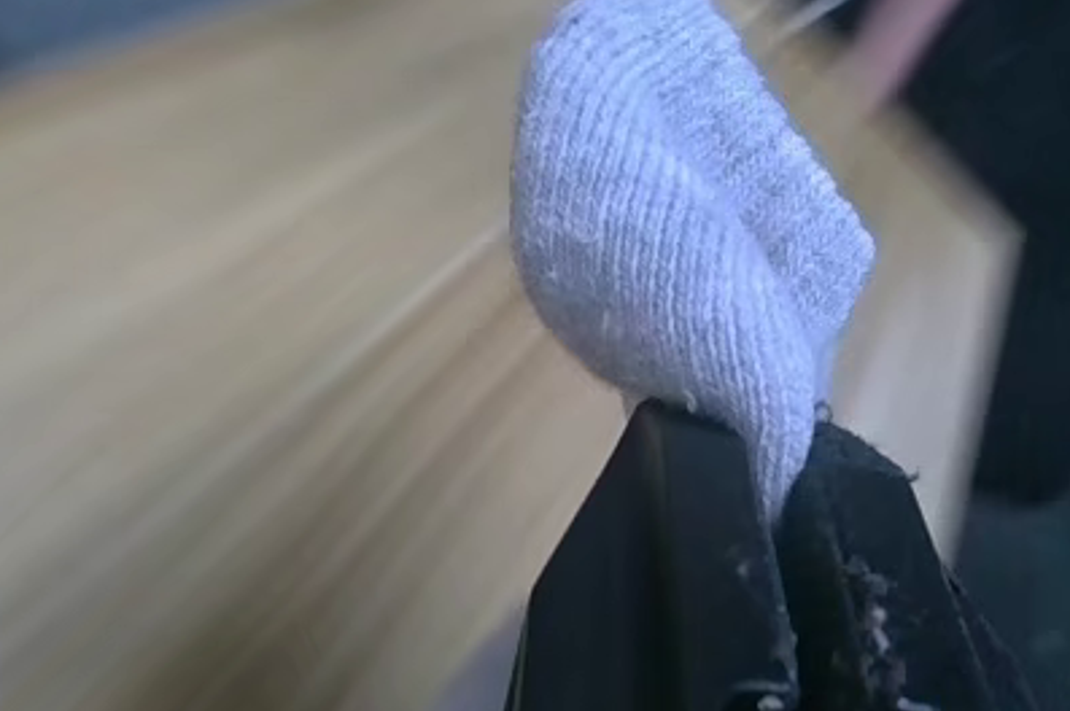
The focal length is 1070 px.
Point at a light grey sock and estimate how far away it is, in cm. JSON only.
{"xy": [688, 249], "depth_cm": 7.9}
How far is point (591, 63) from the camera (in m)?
0.086
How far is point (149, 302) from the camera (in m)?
0.294
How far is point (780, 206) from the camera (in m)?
0.096
